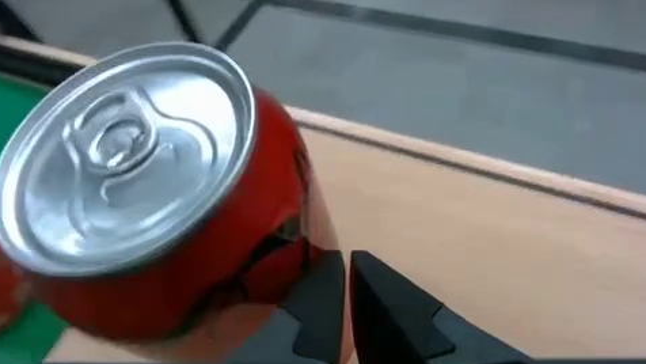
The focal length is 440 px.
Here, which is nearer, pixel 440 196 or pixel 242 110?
pixel 242 110

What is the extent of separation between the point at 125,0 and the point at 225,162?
2.199 metres

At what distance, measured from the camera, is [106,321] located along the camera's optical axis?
0.087m

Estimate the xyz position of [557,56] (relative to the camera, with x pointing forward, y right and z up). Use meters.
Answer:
(1.345, 0.699, 0.374)

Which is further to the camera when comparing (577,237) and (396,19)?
(396,19)

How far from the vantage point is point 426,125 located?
129.1cm

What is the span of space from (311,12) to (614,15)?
99.3 cm

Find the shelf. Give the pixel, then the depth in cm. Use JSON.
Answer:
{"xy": [531, 269], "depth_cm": 17.7}

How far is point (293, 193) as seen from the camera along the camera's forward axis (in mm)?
98

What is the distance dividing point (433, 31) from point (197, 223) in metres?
1.557

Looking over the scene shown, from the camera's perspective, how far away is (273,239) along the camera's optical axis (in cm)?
9.4

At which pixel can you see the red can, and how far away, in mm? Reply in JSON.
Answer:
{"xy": [156, 189], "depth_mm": 89}

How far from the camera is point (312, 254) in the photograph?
102mm

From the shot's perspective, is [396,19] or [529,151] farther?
[396,19]

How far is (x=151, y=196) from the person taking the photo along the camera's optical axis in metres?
0.088

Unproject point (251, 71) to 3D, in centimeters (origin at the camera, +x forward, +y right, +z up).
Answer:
(156.0, -25.1, 38.8)

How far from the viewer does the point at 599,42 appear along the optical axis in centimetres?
134.5

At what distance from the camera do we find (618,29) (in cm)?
135.8

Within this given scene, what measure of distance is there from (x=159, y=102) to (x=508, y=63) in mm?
1439
